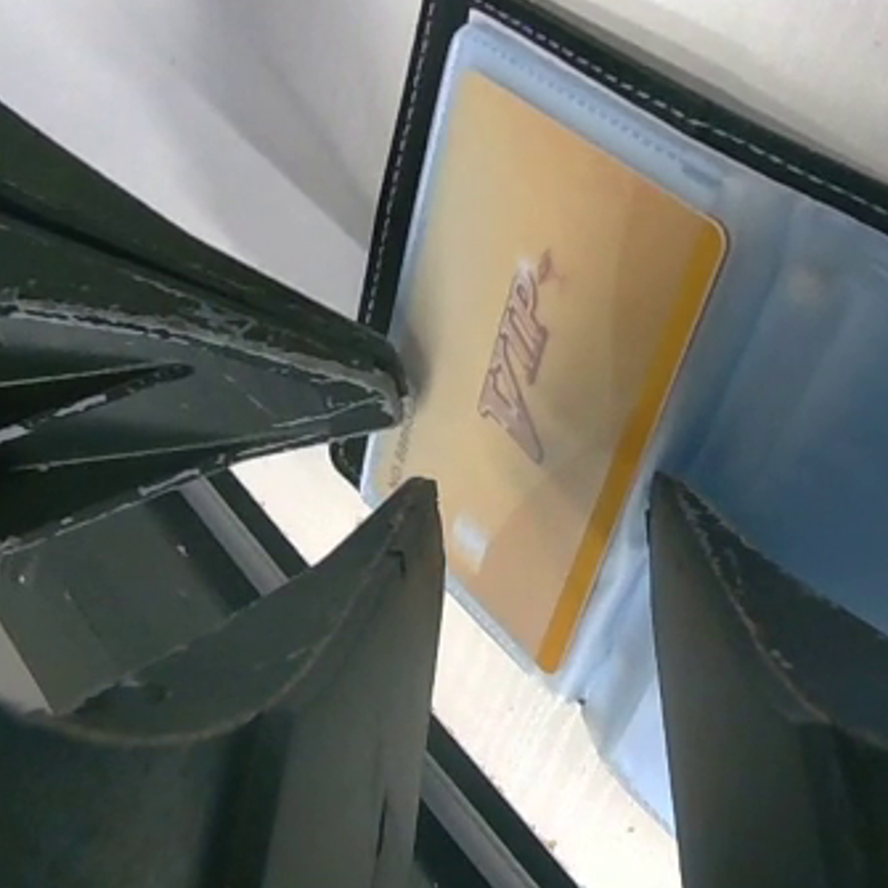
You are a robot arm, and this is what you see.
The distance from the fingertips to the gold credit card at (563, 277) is 1.3 inches.
